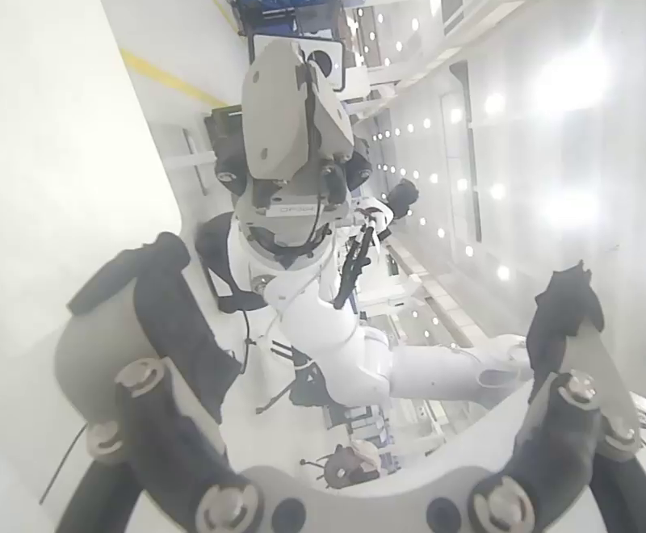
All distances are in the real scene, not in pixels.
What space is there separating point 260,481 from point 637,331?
658.3cm

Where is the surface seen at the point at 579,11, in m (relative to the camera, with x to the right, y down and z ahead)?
(4.103, -4.052, 5.093)

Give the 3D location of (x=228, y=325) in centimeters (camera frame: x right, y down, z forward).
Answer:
(-63.8, 41.8, 271.9)

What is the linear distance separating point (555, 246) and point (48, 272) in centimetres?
692.1

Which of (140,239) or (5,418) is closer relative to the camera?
(140,239)

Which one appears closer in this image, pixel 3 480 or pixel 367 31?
pixel 3 480

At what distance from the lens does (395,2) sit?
6.476 metres

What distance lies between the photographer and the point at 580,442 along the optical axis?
0.214 ft

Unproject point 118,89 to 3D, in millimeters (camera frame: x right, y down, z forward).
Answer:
(-308, -277, 613)

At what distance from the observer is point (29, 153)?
0.411 m

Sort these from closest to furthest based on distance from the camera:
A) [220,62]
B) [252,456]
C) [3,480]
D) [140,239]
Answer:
[140,239] → [3,480] → [252,456] → [220,62]

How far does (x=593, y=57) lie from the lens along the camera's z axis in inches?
193.01

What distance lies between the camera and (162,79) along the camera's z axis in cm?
262.1

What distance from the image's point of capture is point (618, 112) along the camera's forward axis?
4.607m

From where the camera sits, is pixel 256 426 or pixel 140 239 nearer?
pixel 140 239

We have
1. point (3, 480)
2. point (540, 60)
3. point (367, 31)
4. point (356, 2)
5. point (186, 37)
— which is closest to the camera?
point (3, 480)

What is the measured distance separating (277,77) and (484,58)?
857.0 cm

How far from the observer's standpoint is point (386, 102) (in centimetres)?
816.3

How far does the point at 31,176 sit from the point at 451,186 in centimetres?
836.9

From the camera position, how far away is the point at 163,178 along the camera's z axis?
2.278 ft

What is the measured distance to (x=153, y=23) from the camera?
267.1 cm

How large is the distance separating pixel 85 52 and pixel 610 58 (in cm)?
674.9

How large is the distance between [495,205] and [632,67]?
10.183ft
